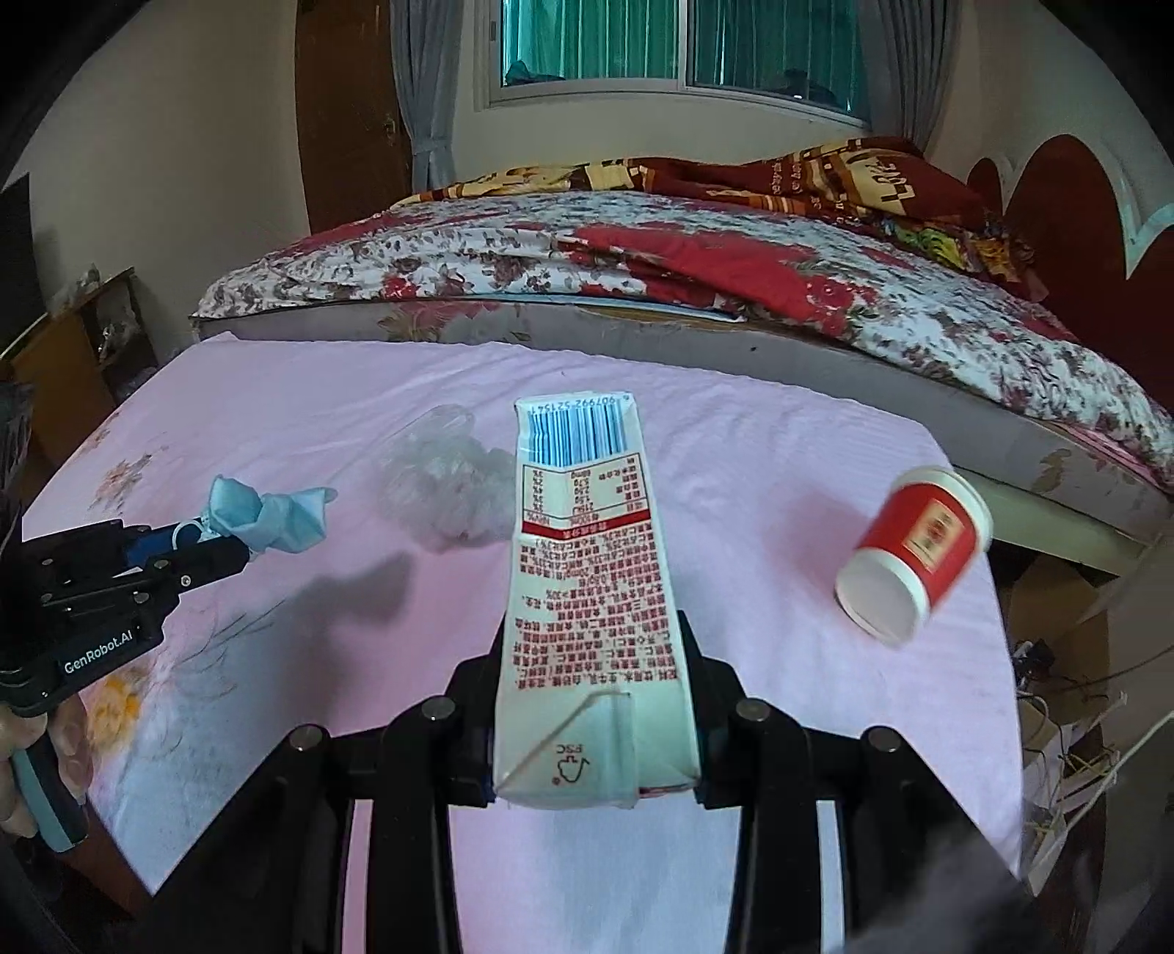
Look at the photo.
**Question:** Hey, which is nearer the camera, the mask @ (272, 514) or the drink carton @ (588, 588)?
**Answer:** drink carton

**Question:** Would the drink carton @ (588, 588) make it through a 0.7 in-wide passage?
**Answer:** no

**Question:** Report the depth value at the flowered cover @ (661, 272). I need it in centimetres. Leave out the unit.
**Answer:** 40

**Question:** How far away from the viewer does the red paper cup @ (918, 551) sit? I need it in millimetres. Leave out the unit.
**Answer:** 168

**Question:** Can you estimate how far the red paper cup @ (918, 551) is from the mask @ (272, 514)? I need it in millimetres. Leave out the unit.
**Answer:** 280

